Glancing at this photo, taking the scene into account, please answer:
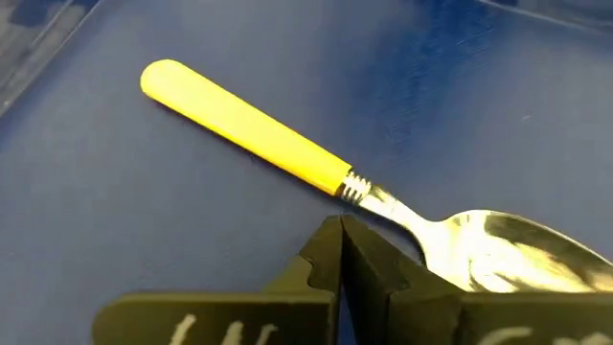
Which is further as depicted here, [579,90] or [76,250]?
[579,90]

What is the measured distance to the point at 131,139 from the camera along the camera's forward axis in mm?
126

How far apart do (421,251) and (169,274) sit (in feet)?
0.30

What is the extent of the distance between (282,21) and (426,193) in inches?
4.18

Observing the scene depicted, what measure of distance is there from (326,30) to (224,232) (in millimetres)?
107

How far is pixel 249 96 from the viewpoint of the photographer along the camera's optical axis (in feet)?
0.44

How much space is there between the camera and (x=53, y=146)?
123mm

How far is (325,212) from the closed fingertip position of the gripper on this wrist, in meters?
0.01

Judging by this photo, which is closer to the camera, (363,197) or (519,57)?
(363,197)

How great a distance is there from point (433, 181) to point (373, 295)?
0.230 feet

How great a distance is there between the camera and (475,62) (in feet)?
0.48

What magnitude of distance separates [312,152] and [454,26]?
10.6 cm

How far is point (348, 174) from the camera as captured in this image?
11.6cm

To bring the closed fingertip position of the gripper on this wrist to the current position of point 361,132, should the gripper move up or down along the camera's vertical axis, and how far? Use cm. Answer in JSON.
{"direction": "up", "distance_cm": 3.6}

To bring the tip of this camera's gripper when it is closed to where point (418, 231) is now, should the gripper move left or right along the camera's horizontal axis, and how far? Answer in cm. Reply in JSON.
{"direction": "right", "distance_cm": 3.0}

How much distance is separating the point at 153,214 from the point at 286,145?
0.06m

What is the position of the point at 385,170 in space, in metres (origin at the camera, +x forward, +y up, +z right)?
(0.124, 0.002, 0.031)

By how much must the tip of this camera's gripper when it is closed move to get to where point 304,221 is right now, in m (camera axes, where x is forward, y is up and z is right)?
(0.006, 0.001, -0.012)

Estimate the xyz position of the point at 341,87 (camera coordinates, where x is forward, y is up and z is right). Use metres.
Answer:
(0.139, 0.039, 0.015)

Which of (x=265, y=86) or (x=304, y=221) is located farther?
(x=265, y=86)

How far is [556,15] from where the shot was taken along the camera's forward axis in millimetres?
158

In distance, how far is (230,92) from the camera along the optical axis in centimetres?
13.6

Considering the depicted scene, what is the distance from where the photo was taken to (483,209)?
11.9 cm

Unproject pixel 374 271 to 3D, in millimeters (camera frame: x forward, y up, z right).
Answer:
(66, -21, 14)

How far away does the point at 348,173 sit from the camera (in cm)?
11.6
